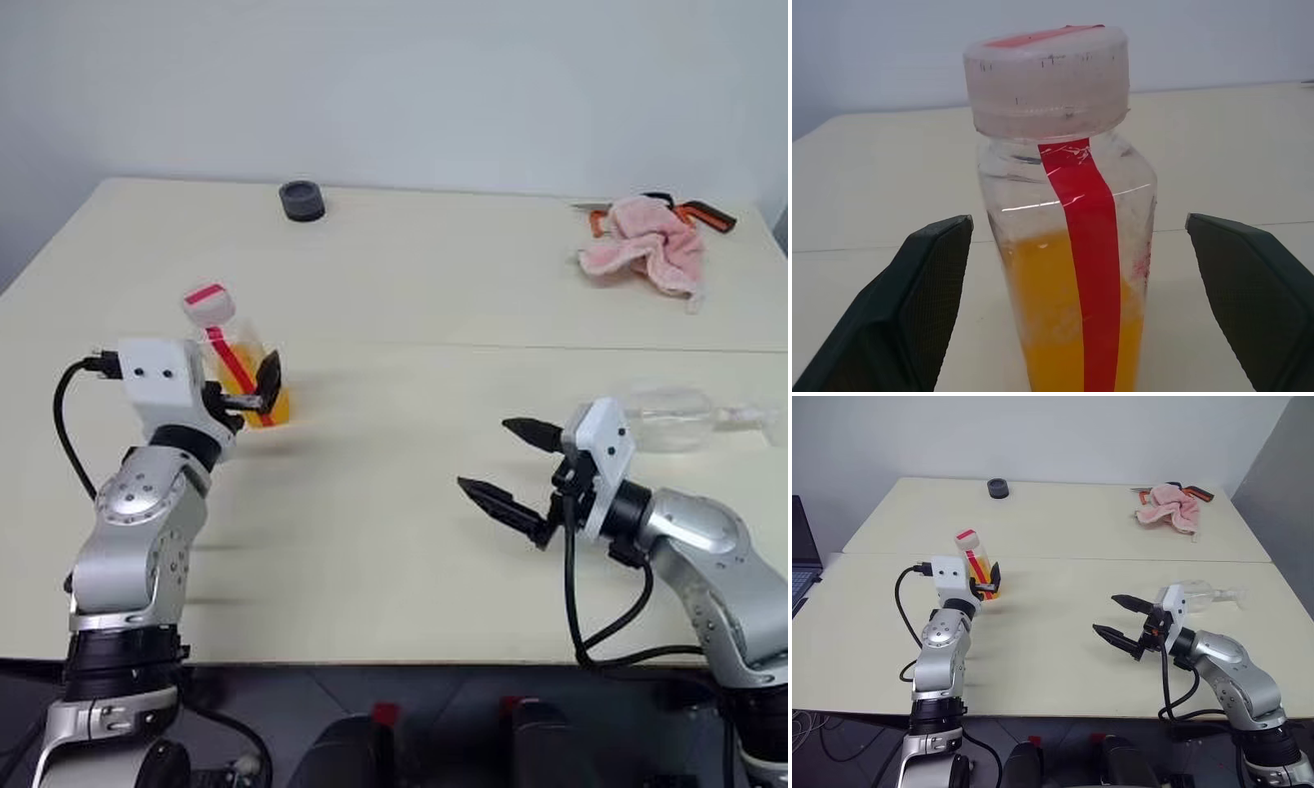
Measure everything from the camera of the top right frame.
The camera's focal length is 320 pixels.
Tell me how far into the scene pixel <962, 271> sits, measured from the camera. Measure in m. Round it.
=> About 0.09 m.
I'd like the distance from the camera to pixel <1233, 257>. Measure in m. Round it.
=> About 0.08 m.
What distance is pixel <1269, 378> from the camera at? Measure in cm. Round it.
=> About 6 cm.
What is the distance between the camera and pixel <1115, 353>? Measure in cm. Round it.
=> About 10 cm.
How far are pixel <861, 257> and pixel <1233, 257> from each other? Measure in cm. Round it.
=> About 29 cm.
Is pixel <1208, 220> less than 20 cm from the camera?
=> Yep.
